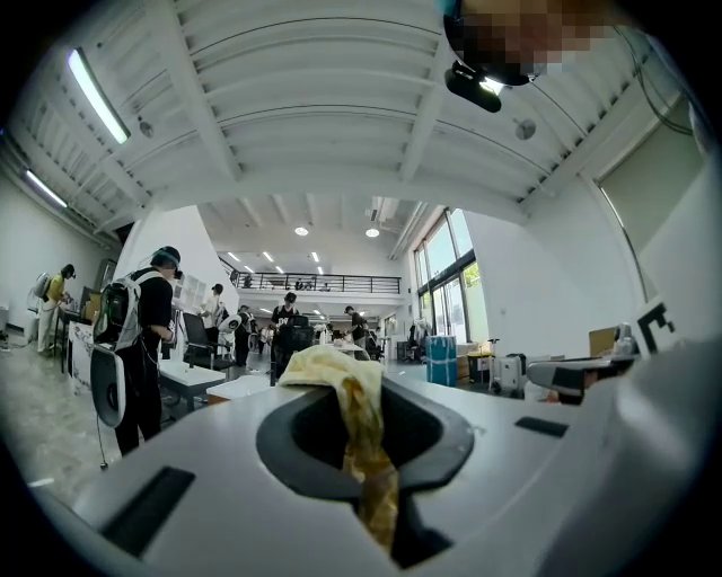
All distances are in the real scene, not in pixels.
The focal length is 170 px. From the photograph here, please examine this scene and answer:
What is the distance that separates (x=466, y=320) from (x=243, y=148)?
528.9 centimetres

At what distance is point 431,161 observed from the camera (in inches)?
61.87

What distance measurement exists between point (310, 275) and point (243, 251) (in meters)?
3.240

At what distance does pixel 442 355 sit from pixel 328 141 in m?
3.560

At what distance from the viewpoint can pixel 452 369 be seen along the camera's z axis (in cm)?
269.5

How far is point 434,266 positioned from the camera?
572.6 centimetres

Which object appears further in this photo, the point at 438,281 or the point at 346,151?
the point at 438,281

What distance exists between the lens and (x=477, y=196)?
1806mm

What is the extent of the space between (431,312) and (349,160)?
536.5cm

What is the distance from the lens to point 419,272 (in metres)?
7.012

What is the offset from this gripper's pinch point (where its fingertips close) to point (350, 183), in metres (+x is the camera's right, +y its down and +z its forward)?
(-0.113, -1.182, 1.555)

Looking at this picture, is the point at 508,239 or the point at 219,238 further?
the point at 219,238

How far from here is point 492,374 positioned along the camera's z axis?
6.781 ft

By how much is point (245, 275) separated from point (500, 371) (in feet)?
27.967

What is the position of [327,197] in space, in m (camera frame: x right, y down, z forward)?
(-1.182, -3.290, 5.742)

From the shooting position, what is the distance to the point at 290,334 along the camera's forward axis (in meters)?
2.377

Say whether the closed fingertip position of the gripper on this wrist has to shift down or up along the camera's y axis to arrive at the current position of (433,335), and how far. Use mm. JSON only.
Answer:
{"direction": "down", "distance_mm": 1596}

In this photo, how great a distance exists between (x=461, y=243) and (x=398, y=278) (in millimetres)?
3539

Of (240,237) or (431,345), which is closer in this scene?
(431,345)

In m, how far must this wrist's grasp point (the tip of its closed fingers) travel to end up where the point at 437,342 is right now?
3.284

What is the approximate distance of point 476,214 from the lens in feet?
10.064

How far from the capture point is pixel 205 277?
3.440 metres

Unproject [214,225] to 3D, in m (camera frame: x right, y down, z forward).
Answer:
(-6.171, -2.626, 5.707)

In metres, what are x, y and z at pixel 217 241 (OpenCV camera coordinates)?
(-6.414, -2.061, 6.186)

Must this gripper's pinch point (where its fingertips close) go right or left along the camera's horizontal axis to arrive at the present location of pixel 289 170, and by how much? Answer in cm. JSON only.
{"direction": "left", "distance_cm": 80.9}

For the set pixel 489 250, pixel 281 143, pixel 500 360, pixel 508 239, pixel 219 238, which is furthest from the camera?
pixel 219 238

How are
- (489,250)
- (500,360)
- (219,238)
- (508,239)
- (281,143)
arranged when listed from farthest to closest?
(219,238) → (489,250) → (508,239) → (500,360) → (281,143)
